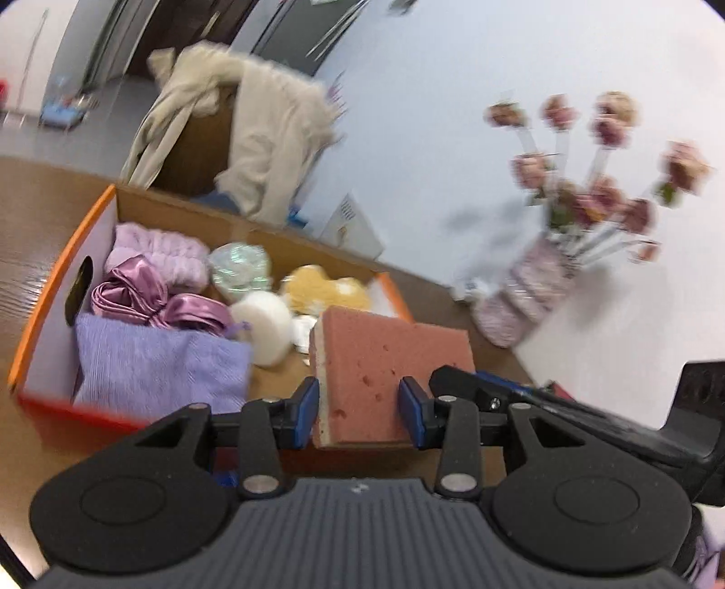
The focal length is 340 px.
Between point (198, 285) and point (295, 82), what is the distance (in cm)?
78.3

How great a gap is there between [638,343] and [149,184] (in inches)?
46.68

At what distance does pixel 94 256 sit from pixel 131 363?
0.11m

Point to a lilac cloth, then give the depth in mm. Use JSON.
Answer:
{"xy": [159, 367], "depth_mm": 186}

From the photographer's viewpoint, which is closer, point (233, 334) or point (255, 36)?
point (233, 334)

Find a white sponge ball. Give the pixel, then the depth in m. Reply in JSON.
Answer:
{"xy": [268, 326], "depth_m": 0.261}

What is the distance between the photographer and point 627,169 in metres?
0.52

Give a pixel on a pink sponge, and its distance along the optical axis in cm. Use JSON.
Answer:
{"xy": [381, 363], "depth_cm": 16.4}

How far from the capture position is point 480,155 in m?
0.89

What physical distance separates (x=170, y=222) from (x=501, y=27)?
1.29 m

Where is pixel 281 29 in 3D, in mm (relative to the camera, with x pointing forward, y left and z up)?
(1914, 615, 2088)

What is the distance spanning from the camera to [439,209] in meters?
0.99

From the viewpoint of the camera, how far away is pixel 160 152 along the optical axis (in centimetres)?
69.6

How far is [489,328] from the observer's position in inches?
25.87

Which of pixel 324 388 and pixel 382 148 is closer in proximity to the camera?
pixel 324 388

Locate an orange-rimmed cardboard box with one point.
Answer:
(55, 290)

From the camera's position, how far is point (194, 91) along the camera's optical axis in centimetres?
65.9

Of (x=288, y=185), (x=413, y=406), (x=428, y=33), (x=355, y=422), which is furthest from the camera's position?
(x=428, y=33)

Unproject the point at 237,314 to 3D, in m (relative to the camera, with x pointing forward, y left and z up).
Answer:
(0.258, 0.099, -0.010)

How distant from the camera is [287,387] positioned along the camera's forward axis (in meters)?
0.29

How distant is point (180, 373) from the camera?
0.19m
